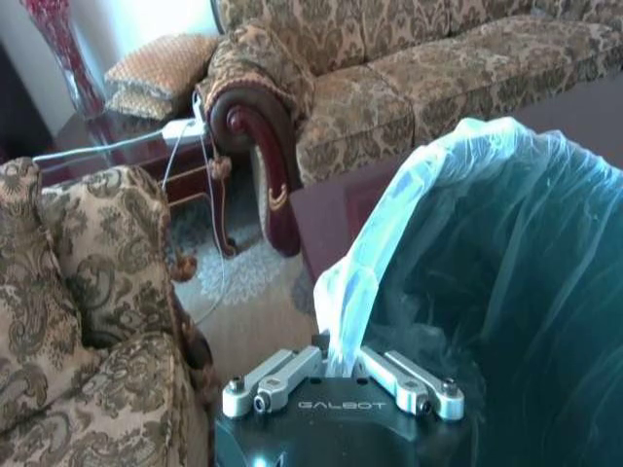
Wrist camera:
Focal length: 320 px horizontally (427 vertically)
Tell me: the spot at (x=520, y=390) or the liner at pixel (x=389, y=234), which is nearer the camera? The liner at pixel (x=389, y=234) is closer.
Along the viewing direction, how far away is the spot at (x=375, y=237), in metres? 0.173 metres.
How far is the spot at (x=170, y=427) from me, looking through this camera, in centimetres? I'd estimate 64.1 centimetres.
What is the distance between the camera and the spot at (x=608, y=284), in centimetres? 22.1 centimetres.
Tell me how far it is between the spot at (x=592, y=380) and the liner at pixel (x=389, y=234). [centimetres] roughly 19.1 centimetres
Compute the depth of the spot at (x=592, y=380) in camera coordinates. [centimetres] I'd say 23.0 centimetres.
